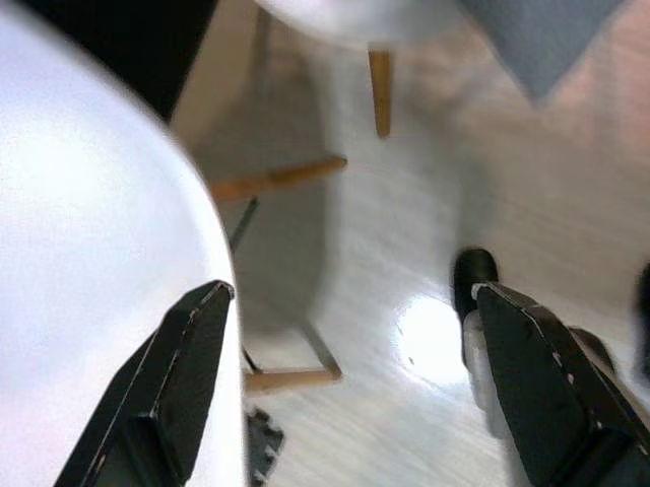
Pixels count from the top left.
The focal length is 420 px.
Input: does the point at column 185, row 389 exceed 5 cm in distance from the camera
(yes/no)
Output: yes
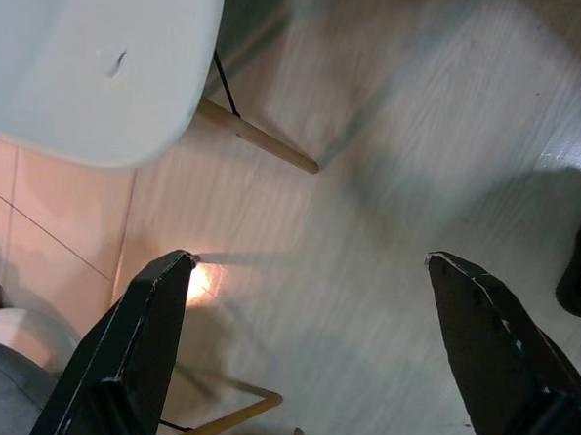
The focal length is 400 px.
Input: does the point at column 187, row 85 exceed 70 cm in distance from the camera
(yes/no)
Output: no
